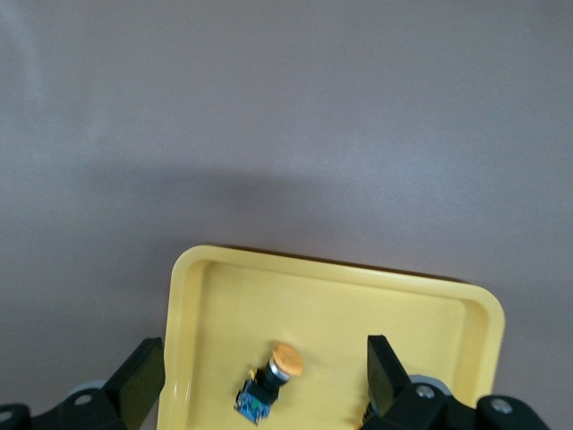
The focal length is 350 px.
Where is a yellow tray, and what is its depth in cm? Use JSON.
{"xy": [237, 302], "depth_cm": 38.0}
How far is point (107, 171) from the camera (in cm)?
37.9
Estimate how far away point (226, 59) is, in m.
0.357
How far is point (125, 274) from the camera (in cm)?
38.7
